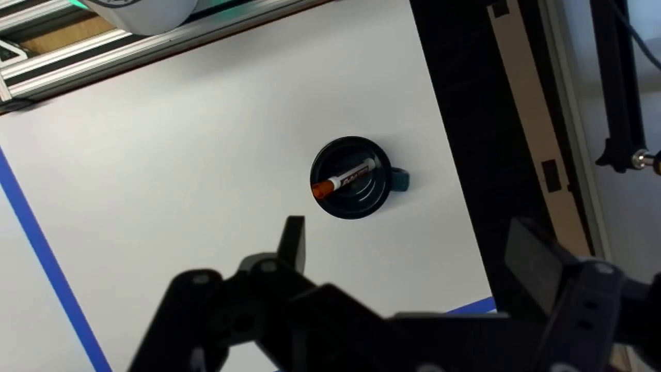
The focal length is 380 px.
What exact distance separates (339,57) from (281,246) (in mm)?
454

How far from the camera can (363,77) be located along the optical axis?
0.542m

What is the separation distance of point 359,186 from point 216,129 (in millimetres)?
222

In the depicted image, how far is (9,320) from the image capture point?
58.0cm

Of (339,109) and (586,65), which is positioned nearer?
(339,109)

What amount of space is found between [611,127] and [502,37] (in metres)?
1.050

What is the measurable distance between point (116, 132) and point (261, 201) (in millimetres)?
225

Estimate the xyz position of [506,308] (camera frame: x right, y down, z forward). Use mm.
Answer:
(642, 446, 1403)

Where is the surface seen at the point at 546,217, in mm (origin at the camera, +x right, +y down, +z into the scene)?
(795, 110, 1414)

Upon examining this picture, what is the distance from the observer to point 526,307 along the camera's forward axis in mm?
1433

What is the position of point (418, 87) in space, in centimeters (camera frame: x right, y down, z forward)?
(12.4, -14.5, 54.7)

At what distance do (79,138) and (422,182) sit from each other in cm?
50.0

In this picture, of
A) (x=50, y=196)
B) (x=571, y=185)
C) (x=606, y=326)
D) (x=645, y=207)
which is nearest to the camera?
(x=606, y=326)

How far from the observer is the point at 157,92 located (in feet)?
1.752

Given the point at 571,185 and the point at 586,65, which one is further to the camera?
the point at 571,185

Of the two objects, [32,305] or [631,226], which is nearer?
[32,305]

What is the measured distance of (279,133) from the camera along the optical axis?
1.802ft

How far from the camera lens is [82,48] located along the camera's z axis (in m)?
0.485

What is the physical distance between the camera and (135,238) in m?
0.566

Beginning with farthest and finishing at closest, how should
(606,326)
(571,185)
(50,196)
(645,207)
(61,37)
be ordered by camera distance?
1. (571,185)
2. (645,207)
3. (50,196)
4. (61,37)
5. (606,326)

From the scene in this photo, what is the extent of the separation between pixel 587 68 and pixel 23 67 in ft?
4.621

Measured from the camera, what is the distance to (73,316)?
58.3 cm

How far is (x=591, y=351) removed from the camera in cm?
7.4
